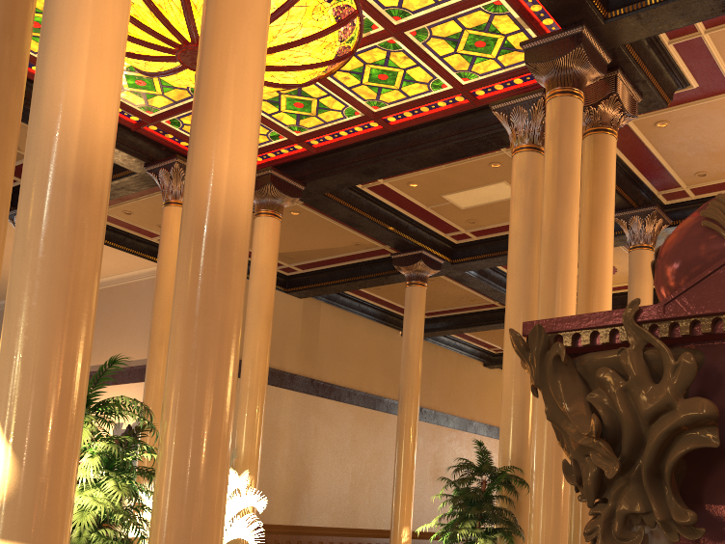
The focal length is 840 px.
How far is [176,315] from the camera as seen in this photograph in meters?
4.32

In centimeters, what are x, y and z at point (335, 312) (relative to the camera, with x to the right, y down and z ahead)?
(-56, 89, 1825)

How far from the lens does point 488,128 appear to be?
10.1m

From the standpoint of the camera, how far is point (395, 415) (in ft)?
63.6

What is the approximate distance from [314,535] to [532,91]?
10.8 metres

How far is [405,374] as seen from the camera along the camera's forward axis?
44.9 ft

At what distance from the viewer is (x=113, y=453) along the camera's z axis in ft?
14.7

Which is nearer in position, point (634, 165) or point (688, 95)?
point (688, 95)

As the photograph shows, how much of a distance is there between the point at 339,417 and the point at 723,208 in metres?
17.3

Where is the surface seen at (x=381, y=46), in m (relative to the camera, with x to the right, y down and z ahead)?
(0.19, -2.27, 9.22)

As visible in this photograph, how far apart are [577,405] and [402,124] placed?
33.0 ft

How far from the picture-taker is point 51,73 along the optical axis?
12.9 feet

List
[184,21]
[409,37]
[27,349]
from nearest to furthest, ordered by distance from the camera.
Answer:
[27,349] < [184,21] < [409,37]

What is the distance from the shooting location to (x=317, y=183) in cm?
1193

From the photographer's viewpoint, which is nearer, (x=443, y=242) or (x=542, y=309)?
(x=542, y=309)

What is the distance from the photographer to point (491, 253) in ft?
46.7

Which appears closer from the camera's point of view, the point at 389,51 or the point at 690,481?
the point at 690,481

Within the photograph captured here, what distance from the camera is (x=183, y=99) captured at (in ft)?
35.1

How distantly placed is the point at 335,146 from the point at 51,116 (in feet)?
25.0

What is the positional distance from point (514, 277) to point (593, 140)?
1.57 metres

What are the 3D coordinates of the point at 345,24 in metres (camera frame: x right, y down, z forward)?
(-0.16, -2.28, 8.53)

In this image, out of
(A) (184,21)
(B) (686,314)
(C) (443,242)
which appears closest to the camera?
(B) (686,314)

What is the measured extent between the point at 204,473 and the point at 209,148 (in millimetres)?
1643
